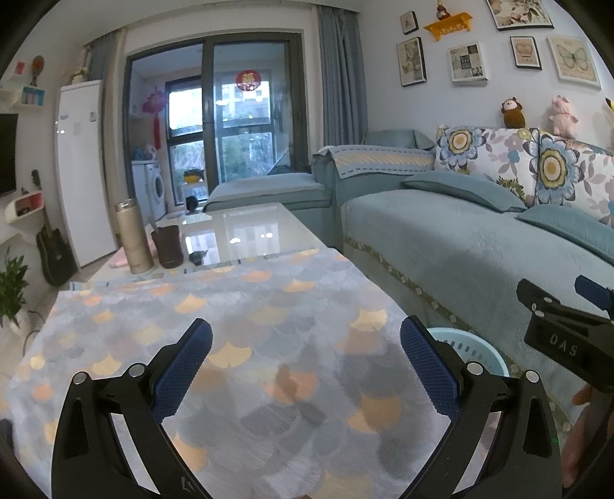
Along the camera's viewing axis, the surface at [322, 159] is 1.3 m out.
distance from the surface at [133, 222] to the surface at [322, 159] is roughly 1.1 m
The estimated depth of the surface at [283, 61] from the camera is 2.0 m.
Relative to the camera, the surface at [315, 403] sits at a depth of 0.2 m.
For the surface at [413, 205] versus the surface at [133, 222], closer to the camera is the surface at [133, 222].
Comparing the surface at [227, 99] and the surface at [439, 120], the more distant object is the surface at [227, 99].
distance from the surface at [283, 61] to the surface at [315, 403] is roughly 2.9 m
